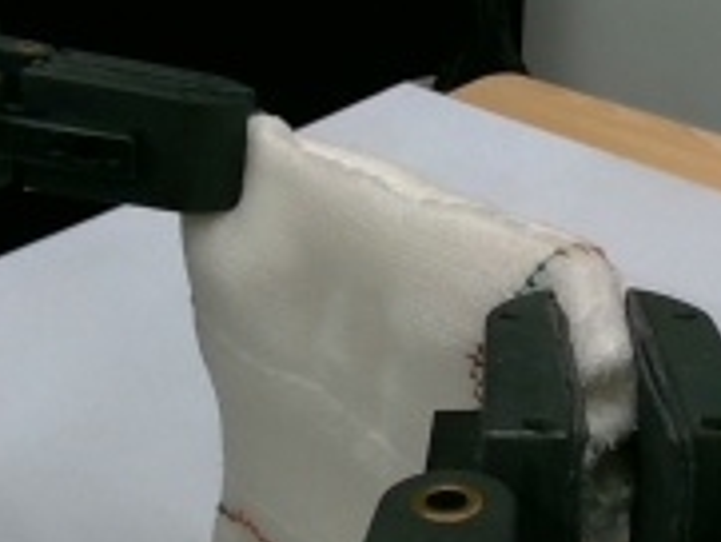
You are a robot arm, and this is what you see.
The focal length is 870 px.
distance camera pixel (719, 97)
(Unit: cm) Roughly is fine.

157 cm

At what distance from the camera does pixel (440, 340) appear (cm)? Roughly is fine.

13 cm

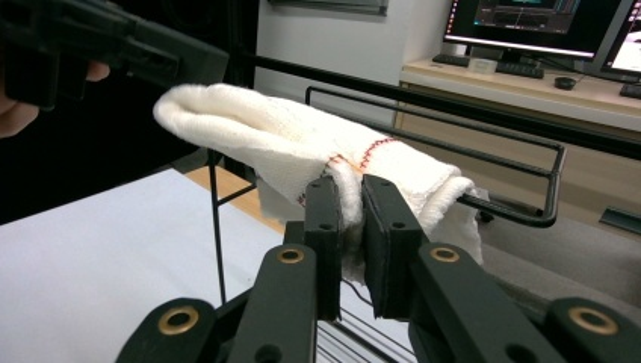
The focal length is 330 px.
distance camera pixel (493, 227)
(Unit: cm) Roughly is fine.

165 cm

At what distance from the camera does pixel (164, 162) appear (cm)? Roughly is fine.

178 cm

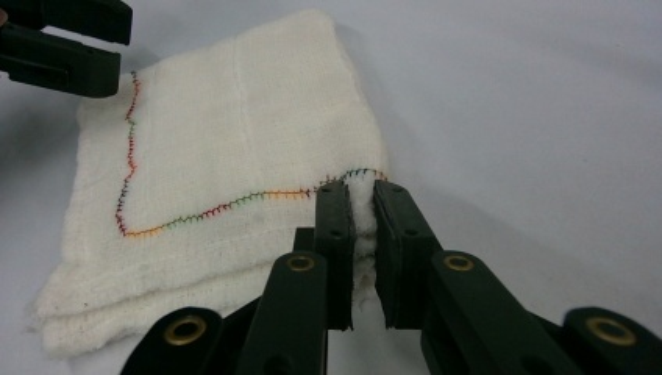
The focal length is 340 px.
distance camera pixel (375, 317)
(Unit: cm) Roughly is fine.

11 cm

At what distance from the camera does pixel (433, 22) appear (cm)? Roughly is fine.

16 cm

